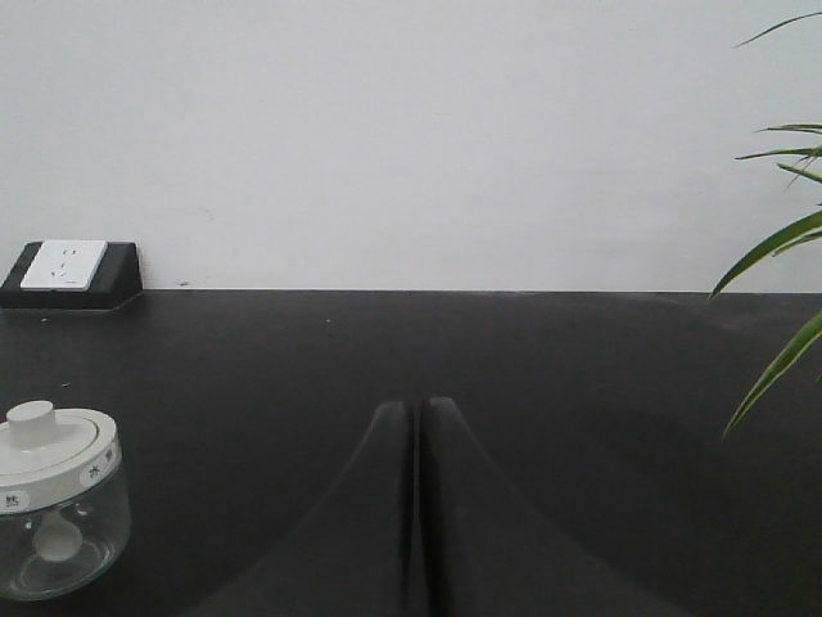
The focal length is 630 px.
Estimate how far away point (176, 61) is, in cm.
81.2
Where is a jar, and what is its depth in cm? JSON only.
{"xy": [64, 494], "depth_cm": 33.5}
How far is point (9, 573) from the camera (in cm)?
34.3
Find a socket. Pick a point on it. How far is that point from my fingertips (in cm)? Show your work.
Where the fingertips would meet: at (414, 444), depth ~ 12.0 cm
Socket: at (64, 264), depth ~ 84.2 cm
Ahead = object depth - fingertip depth = 84.2 - 12.0 = 72.2 cm
Right of the fingertips ~ -46.1 cm
Down from the fingertips ~ -5.9 cm
Total distance = sqrt(ahead**2 + right**2 + down**2) = sqrt(72.2**2 + (-46.1)**2 + (-5.9)**2) = 85.9 cm
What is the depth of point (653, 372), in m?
0.65
